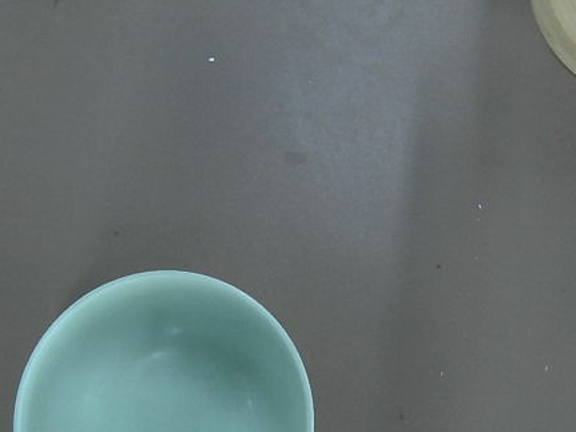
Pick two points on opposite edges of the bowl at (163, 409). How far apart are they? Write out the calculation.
Physical size ≈ 13.4 cm
Edges: (14, 425), (313, 425)
Size in the image = 313 − 14 = 299 px
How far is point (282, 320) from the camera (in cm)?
34.3
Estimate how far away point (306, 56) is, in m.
0.377
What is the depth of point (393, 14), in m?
0.383
